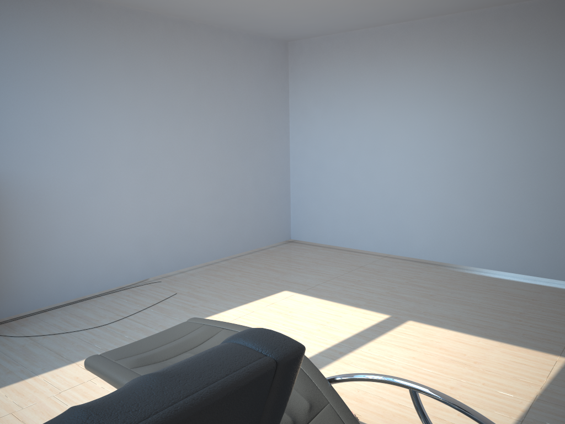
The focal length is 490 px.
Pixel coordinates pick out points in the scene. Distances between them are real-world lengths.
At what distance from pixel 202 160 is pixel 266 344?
5294 mm

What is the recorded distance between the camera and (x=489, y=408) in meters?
2.88

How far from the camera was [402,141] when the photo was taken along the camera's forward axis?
612cm

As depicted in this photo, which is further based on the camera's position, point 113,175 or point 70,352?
point 113,175

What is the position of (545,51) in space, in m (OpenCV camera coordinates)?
(2.69, -1.64, 5.00)

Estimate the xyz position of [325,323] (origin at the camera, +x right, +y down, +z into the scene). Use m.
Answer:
(0.37, 0.96, 4.21)

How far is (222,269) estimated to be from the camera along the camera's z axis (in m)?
6.00

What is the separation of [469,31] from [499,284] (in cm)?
280

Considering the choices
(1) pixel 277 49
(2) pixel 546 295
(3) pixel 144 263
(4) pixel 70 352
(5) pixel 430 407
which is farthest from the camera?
(1) pixel 277 49

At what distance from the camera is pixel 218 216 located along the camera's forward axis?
6262mm

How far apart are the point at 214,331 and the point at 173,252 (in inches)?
141

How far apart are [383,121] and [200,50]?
243 centimetres

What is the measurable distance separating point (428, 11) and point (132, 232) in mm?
4067

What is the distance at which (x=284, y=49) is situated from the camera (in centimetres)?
700

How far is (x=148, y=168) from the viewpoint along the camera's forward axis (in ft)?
17.7

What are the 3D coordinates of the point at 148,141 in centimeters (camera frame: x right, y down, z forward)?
(-147, -78, 535)

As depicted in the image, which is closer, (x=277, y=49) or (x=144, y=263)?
(x=144, y=263)

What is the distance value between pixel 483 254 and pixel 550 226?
79cm

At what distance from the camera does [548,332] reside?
395 centimetres

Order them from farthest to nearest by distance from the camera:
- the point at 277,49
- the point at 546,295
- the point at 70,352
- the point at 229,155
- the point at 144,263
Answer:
the point at 277,49
the point at 229,155
the point at 144,263
the point at 546,295
the point at 70,352

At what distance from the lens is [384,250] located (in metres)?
6.48

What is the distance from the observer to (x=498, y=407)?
9.48 ft

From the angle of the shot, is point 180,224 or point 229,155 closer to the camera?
point 180,224
